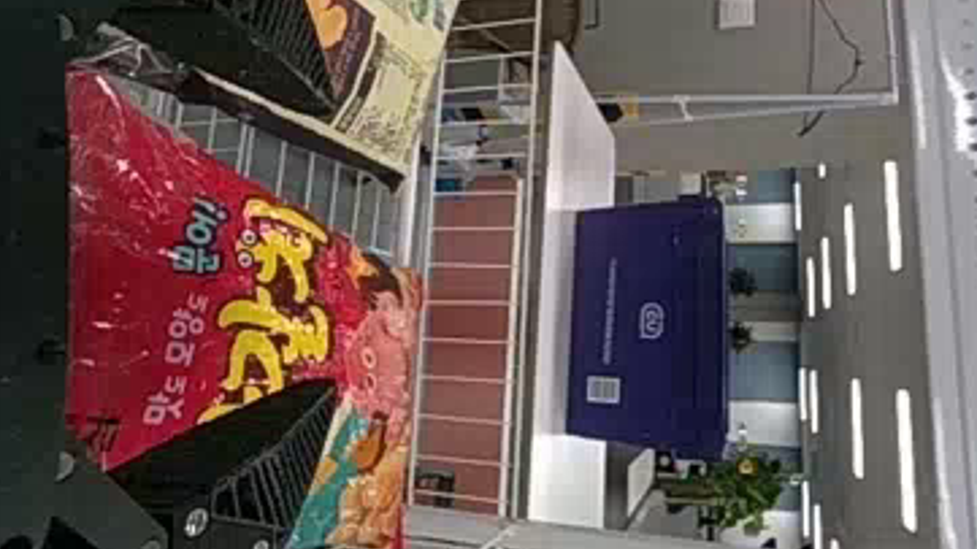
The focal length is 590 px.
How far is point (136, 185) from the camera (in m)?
0.19
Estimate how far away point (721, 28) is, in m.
2.17
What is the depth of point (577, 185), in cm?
138.8
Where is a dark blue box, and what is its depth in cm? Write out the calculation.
Location: (650, 293)
Opposite edges: (646, 206), (646, 444)
Span in the image = 444 - 206 = 238 px
Physical span ~ 49.5 cm
Distance = focal length * physical span / span in the image = 590 * 49.5 / 238 = 122.7 cm
